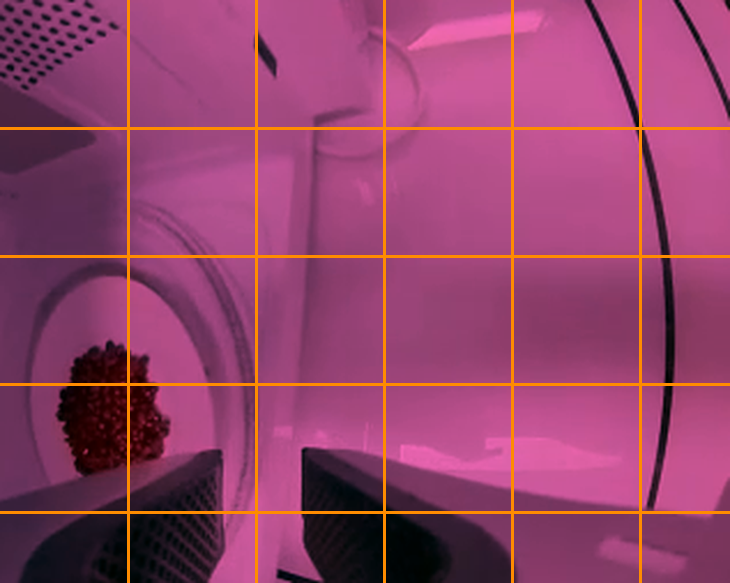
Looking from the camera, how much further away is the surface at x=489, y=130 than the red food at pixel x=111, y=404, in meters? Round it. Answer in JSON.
{"value_m": 0.04}
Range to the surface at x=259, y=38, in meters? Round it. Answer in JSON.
{"value_m": 0.12}
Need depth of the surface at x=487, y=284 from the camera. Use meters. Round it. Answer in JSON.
{"value_m": 0.19}
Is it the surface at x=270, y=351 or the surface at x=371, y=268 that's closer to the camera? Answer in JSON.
{"value": "surface at x=270, y=351"}
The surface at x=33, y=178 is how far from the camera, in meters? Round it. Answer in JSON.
{"value_m": 0.13}
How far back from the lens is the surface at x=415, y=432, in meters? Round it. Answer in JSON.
{"value_m": 0.18}
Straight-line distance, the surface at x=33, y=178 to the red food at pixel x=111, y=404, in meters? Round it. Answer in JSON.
{"value_m": 0.14}
